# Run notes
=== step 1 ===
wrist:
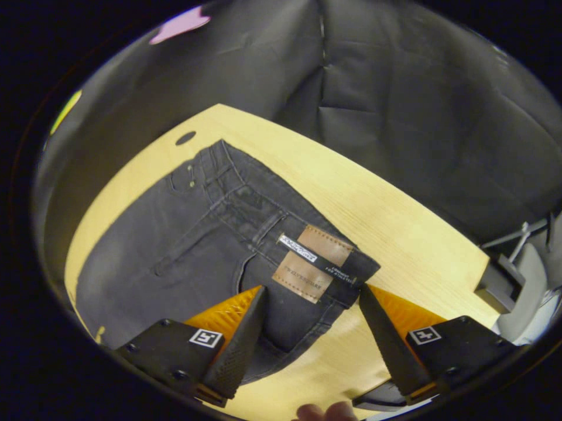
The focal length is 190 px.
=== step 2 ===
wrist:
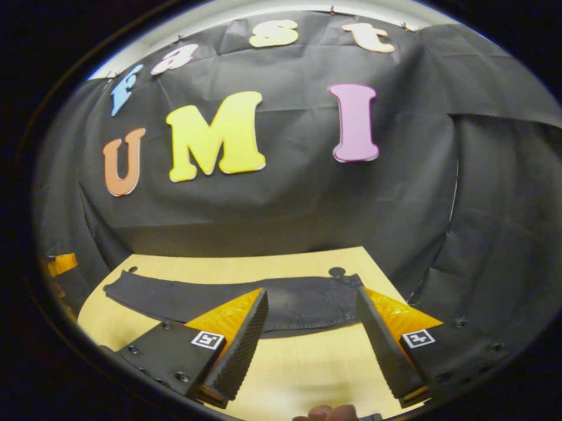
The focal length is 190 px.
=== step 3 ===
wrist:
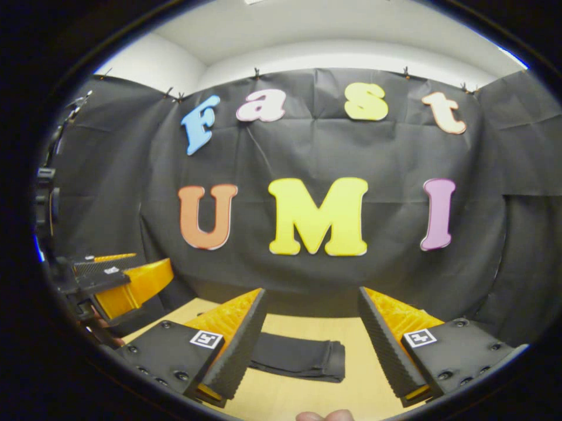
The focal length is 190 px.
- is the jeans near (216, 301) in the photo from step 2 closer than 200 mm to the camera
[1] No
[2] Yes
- [1] No
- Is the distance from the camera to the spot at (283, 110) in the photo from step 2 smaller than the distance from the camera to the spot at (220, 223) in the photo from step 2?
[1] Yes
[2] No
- [1] Yes
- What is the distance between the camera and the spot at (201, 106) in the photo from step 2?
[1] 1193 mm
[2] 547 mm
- [2] 547 mm
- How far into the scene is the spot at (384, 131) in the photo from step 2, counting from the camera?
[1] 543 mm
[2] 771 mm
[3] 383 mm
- [1] 543 mm
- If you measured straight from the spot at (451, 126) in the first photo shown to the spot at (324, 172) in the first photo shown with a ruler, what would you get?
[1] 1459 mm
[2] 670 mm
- [2] 670 mm
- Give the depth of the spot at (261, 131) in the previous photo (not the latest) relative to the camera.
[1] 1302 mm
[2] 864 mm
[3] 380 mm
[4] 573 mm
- [4] 573 mm
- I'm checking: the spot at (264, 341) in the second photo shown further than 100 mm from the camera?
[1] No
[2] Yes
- [2] Yes
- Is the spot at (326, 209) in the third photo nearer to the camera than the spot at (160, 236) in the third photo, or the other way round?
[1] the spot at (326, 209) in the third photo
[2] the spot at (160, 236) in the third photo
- [1] the spot at (326, 209) in the third photo
